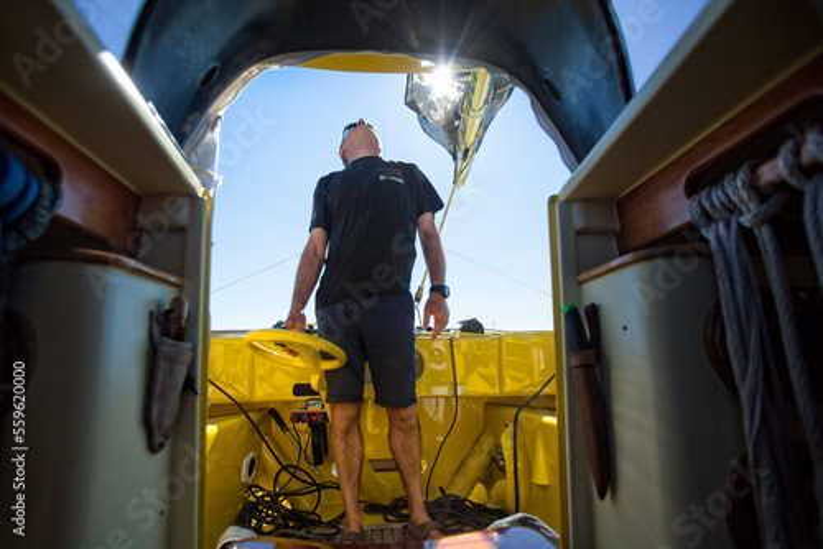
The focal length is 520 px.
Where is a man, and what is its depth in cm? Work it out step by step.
Pixel: (372, 306)
Endpoints: (362, 122), (362, 539)
Size in pixels = 539 - 122 = 417 px
True size: about 172.6 cm
Depth = focal length * true size / size in pixels = 520 * 172.6 / 417 = 215.2 cm
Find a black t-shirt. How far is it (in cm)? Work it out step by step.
Pixel: (369, 227)
Endpoints: (346, 301), (392, 161)
Size in pixels = sqrt((392 - 346)^2 + (301 - 161)^2) = 147 px
True size: about 62.5 cm
Depth = focal length * true size / size in pixels = 520 * 62.5 / 147 = 221.1 cm
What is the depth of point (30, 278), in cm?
111.7
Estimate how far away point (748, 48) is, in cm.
98.4
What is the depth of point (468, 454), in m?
2.826
